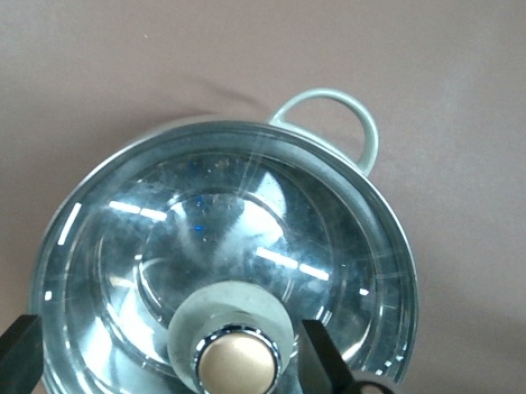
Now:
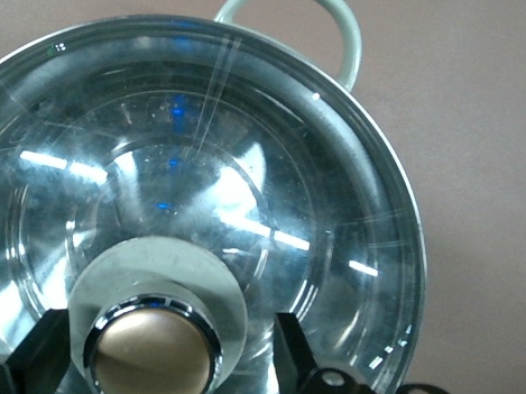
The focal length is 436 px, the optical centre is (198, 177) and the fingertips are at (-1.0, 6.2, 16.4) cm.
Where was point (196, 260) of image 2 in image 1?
[261, 298]
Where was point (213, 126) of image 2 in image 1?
[253, 180]
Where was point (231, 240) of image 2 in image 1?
[266, 273]
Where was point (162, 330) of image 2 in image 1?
[243, 347]
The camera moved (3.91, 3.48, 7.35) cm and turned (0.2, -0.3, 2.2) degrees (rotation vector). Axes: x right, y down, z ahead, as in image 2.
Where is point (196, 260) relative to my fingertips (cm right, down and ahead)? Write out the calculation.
Same point in image 1: (261, 298)
Lens distortion: small
Corrected for the turn = (261, 298) rotated by (-0.2, 0.3, -2.2) degrees = (268, 297)
Parallax in x = 268 − 196 = 72 px
Pixels from centre = 268 − 198 = 70 px
Depth = (focal length × move right − pixels from centre × move ahead) / parallax = (436 × 3.91 − 70 × 7.35) / 72 = (1704.76 − 514.5) / 72 = 1190.26 / 72 = 16.5 cm
Right of the camera = (x − centre x) × depth / focal length = (196 − 198) × 16.5 / 436 = -0.1 cm
Down from the camera = (y − centre y) × depth / focal length = (260 − 177) × 16.5 / 436 = 3.1 cm
Offset = (right, down, depth) − fingertips = (-0.1, 3.1, 16.5) − (-1.0, 6.2, 16.4) = (0.9, -3.1, 0.1) cm
Between the fingers? no
